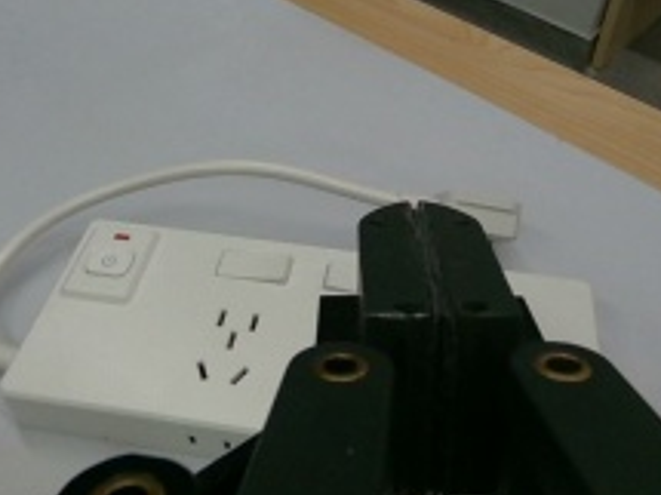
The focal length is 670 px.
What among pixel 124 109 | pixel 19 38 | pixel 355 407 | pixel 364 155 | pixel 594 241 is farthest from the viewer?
pixel 19 38

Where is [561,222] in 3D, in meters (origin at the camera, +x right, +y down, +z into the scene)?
(0.113, -0.012, 0.324)

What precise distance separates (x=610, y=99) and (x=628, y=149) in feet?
0.161

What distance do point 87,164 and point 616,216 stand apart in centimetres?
27.3

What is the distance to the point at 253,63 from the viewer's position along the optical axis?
415 mm

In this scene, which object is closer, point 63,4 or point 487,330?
point 487,330

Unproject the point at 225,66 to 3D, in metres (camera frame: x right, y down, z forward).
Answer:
(-0.065, -0.113, 0.413)

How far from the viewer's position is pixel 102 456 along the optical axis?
0.817 ft

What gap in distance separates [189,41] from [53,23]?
0.098 metres

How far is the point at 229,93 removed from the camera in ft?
1.293

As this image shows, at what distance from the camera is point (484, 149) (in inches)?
14.14

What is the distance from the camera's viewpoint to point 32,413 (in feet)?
0.809

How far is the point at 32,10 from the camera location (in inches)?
18.07

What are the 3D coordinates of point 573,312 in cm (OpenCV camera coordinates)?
(9.5, 2.5, 25.8)

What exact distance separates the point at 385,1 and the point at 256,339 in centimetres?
34.7

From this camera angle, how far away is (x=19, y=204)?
1.099ft

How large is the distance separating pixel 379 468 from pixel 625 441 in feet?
0.074

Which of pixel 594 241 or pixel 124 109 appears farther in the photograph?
pixel 124 109

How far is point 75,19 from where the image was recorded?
1.479 ft

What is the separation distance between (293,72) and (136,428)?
0.803 feet

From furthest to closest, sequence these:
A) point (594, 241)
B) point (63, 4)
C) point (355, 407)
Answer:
point (63, 4) > point (594, 241) > point (355, 407)

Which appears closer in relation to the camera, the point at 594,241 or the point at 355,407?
the point at 355,407

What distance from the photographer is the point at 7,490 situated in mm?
241
